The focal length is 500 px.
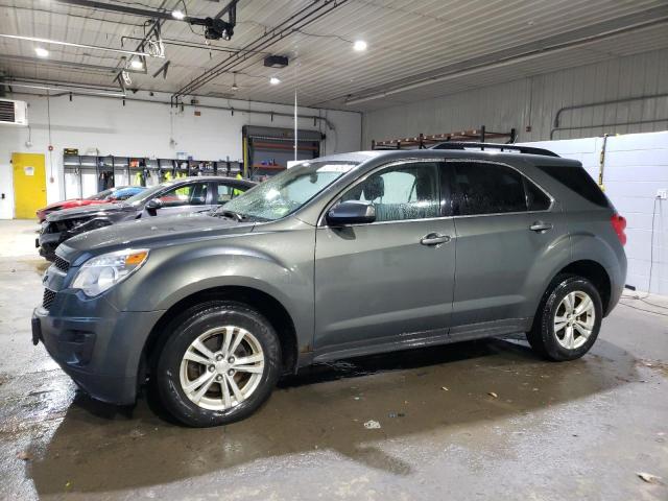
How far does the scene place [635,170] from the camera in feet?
23.3

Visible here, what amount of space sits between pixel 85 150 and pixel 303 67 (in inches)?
353

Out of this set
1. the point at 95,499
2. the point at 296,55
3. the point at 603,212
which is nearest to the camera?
the point at 95,499

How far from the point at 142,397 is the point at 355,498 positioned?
68.5 inches

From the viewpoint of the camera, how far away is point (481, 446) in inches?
110

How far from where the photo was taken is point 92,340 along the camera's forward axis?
104 inches

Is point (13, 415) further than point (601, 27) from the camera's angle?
No

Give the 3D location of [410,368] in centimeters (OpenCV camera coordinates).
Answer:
(61, 94, 396)

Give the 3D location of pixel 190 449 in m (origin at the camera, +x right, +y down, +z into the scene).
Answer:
(-0.78, 1.08, 2.70)

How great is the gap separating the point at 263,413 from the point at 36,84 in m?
17.6

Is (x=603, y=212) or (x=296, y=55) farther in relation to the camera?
(x=296, y=55)

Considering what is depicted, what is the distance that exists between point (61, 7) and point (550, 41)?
1041 centimetres

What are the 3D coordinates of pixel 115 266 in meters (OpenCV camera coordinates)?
(-1.19, 0.09, 2.72)

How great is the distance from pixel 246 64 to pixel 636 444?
1363cm

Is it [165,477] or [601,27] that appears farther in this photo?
[601,27]

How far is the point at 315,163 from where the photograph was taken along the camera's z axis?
3.89m

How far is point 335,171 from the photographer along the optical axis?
348 centimetres

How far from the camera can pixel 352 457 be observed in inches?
104

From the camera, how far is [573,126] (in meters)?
14.0

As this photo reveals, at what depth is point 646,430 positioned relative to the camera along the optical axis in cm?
302

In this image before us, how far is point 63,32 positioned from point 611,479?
1319 centimetres

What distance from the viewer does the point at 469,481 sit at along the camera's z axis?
2.45m

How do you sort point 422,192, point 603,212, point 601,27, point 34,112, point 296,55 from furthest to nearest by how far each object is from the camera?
point 34,112 > point 296,55 > point 601,27 > point 603,212 > point 422,192
